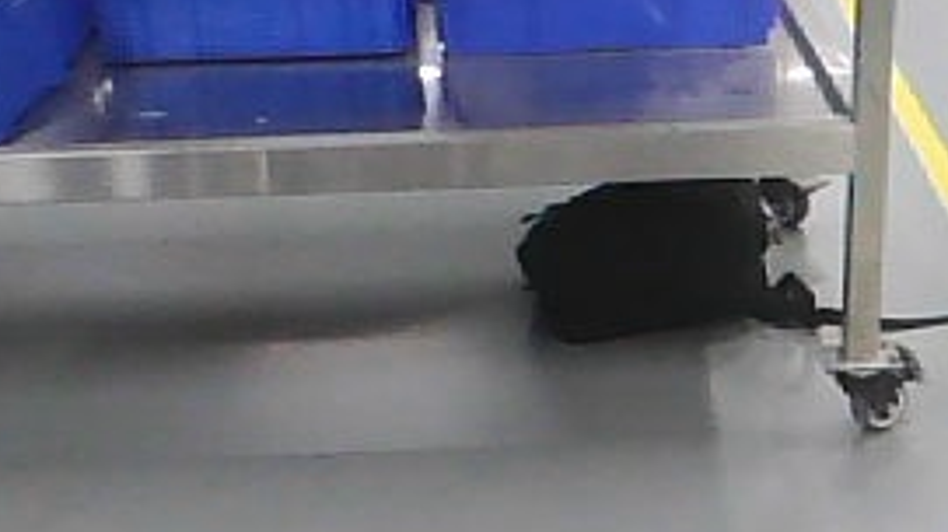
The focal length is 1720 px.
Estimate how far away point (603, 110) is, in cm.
193.4
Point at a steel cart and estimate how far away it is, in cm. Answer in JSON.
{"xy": [246, 169], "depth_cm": 186.9}
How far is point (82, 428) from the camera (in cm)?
210.0
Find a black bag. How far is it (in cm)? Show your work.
Location: (648, 253)
Edges: (520, 268), (771, 250)
Size in the image = √((771 − 520)² + (268 − 250)²) = 252 px
Real size ≈ 33.0 cm
Depth = focal length × real size / size in the image = 1720 × 33.0 / 252 = 225.2 cm
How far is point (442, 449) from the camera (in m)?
2.013
